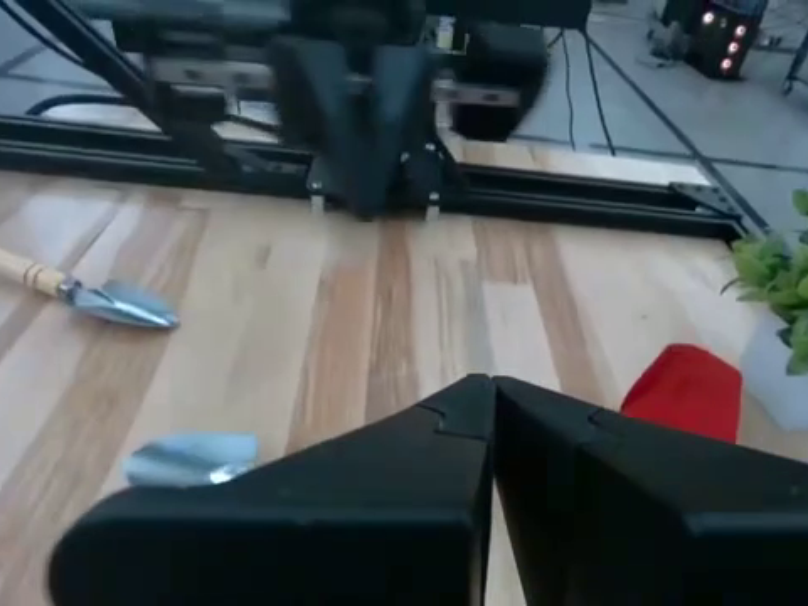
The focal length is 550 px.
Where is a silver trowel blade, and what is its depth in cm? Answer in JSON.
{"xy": [201, 457], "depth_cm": 29.2}
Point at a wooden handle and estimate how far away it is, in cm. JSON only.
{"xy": [19, 268], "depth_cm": 36.7}
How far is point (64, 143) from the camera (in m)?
0.510
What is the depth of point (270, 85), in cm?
24.4
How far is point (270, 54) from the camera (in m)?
0.228
